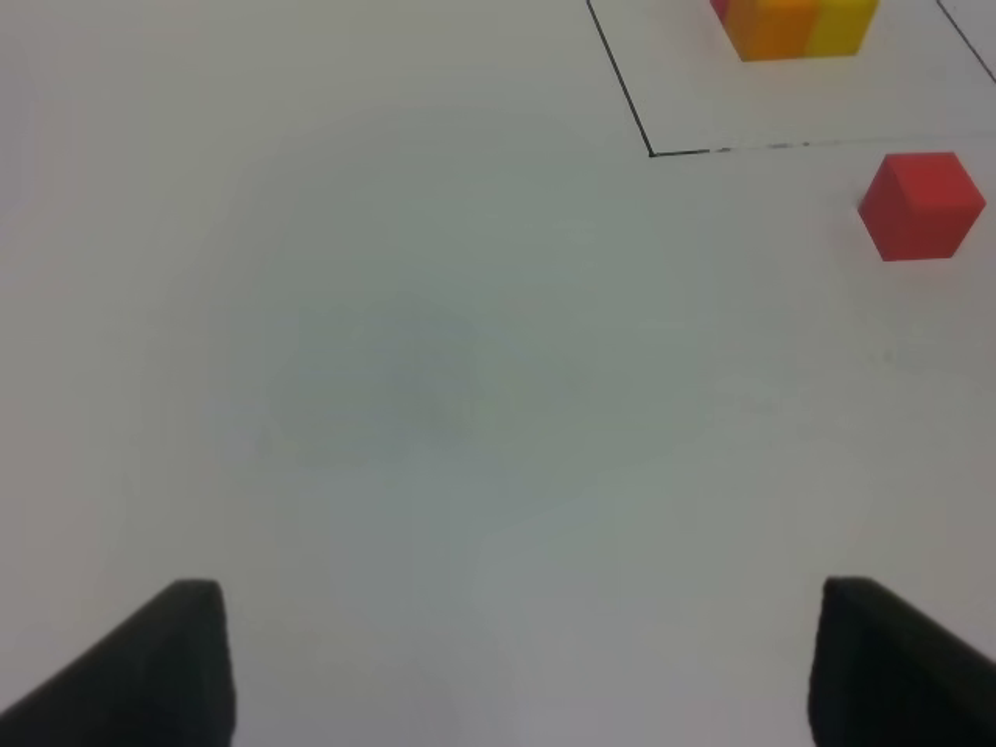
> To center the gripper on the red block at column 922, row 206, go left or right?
Right.
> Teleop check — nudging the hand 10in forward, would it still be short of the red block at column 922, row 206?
Yes.
